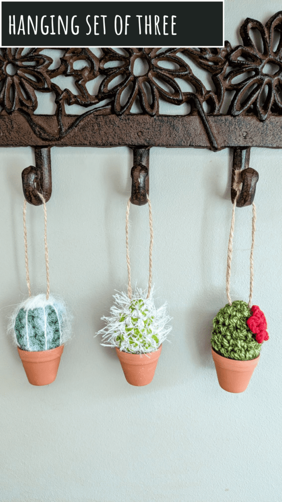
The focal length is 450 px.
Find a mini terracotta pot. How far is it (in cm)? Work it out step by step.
Pixel: (233, 372)
Opposite edges: (214, 363), (250, 378)
Size in the image = sqrt((250 - 214)^2 + (378 - 363)^2) = 39 px
True size: about 3.4 cm
Depth = focal length * true size / size in the image = 450 * 3.4 / 39 = 39.2 cm
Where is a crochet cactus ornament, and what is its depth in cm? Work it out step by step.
Pixel: (238, 313)
Opposite edges: (236, 171), (238, 359)
Size in the image = sqrt((238 - 236)^2 + (359 - 171)^2) = 188 px
True size: about 16.2 cm
Depth = focal length * true size / size in the image = 450 * 16.2 / 188 = 38.8 cm
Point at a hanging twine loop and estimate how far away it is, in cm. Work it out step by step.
Pixel: (231, 241)
Opposite edges: (238, 170), (249, 307)
Size in the image = sqrt((249 - 238)^2 + (307 - 170)^2) = 137 px
True size: about 12.2 cm
Depth = focal length * true size / size in the image = 450 * 12.2 / 137 = 40.1 cm
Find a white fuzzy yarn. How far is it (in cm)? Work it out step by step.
Pixel: (134, 321)
Opposite edges: (96, 333), (170, 317)
Size in the image = sqrt((170 - 96)^2 + (333 - 317)^2) = 76 px
True size: about 6.7 cm
Depth = focal length * true size / size in the image = 450 * 6.7 / 76 = 39.7 cm
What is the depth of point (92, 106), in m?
0.41
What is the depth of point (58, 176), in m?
0.43
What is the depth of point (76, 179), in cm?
42.6
